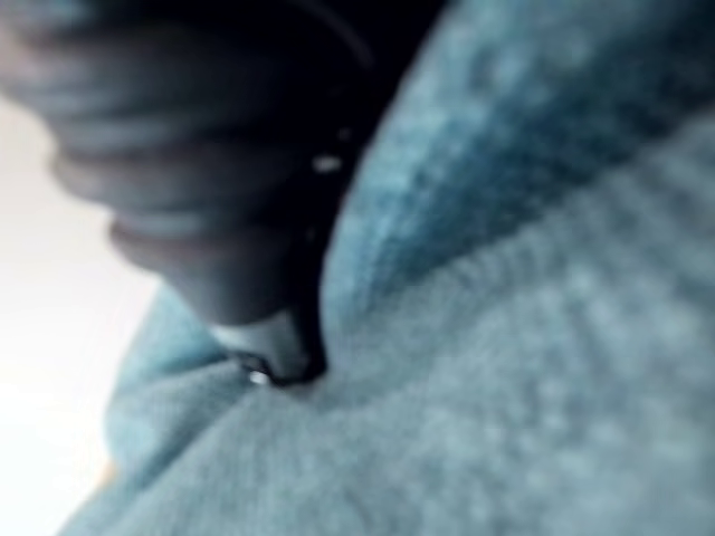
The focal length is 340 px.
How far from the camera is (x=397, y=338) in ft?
0.22

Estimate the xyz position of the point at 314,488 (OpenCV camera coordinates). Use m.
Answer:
(-0.006, 0.039, 0.063)

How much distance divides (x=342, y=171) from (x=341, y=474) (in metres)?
0.06

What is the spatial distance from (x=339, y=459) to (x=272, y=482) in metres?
0.02

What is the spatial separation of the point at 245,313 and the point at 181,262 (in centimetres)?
1.7

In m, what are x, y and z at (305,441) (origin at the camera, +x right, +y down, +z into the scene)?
(-0.009, 0.034, 0.072)

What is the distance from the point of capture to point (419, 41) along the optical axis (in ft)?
0.21

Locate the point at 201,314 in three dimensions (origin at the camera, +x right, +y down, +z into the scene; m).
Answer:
(-0.034, 0.008, 0.078)

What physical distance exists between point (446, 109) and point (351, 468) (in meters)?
0.06

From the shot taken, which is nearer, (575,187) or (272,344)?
(575,187)

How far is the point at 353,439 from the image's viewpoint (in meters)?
0.07

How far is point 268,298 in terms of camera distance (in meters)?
0.07

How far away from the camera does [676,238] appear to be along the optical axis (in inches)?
1.51

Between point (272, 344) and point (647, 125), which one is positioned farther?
point (272, 344)

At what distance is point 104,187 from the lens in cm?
5.8

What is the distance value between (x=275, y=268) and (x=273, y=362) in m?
0.03

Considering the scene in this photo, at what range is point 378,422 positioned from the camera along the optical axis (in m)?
0.06

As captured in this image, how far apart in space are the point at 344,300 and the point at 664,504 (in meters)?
0.06

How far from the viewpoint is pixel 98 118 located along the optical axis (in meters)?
0.05

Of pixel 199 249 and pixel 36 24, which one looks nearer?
pixel 36 24

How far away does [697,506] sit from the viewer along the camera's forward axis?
0.100 ft
